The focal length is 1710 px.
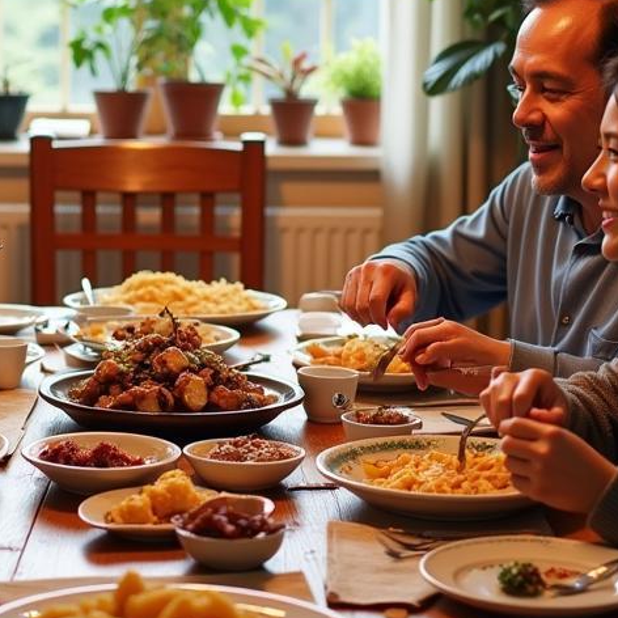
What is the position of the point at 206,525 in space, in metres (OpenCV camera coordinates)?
(-0.10, 0.20, 1.59)

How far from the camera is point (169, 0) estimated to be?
441cm

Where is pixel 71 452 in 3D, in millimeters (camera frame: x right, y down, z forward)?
(-254, 153, 1836)

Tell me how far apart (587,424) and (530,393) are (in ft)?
0.66

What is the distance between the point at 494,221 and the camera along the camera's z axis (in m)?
2.83

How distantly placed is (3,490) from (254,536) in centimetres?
40

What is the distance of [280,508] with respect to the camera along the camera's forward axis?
5.95ft

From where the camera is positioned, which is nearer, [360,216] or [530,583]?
[530,583]

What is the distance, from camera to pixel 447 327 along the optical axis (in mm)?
2094

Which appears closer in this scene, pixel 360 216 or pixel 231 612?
pixel 231 612

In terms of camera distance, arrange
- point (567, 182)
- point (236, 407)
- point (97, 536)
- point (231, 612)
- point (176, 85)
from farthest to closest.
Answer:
point (176, 85) → point (567, 182) → point (236, 407) → point (97, 536) → point (231, 612)

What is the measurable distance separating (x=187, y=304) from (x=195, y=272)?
69.0 inches

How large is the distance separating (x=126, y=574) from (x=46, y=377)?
42.7 inches

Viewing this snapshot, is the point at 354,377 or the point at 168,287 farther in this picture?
the point at 168,287

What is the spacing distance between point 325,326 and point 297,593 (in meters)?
1.18

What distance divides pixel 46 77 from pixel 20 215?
49 cm

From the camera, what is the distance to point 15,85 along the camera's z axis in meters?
4.72

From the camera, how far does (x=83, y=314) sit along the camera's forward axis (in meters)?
2.72

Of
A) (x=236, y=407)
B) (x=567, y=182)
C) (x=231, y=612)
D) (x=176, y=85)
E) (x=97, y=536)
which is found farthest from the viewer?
(x=176, y=85)

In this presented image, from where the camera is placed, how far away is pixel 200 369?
2076 millimetres

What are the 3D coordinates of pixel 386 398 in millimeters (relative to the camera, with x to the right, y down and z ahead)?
(103, 119, 2311)

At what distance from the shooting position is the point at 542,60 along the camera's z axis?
2419 millimetres

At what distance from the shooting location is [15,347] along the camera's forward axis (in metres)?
2.34
